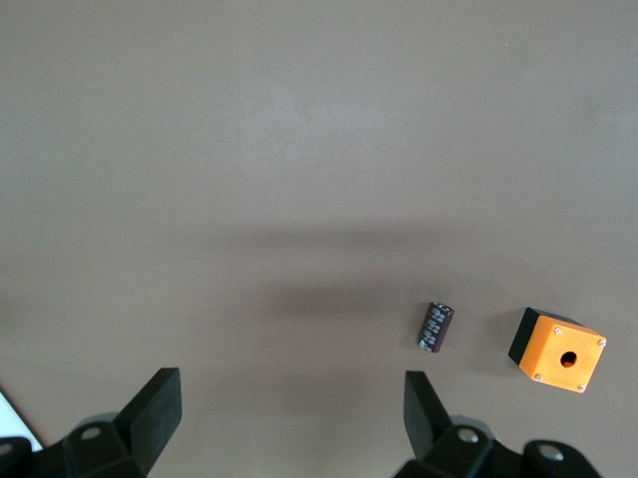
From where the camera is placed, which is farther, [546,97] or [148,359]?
[148,359]

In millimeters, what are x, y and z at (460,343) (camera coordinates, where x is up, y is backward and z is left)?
(-142, -533, -192)

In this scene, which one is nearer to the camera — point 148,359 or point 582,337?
point 582,337

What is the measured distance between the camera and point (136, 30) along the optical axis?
460 mm

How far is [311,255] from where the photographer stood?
1.672 ft

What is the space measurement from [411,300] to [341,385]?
0.516ft

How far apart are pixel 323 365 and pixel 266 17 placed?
45.5 cm

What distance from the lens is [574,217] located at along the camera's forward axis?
501 mm

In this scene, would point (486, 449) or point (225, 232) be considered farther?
point (225, 232)

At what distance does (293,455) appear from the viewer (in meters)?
0.56

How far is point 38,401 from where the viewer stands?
21.55 inches

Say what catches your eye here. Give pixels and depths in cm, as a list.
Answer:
- orange box (561, 350): 47.0 cm

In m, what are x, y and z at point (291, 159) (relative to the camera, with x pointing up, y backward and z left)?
(0.102, -0.488, 0.038)

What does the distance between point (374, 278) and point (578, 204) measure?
0.928ft

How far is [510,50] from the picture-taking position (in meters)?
0.47

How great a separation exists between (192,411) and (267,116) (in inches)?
16.70

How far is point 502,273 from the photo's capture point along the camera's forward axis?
20.27 inches

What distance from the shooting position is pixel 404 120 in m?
0.48
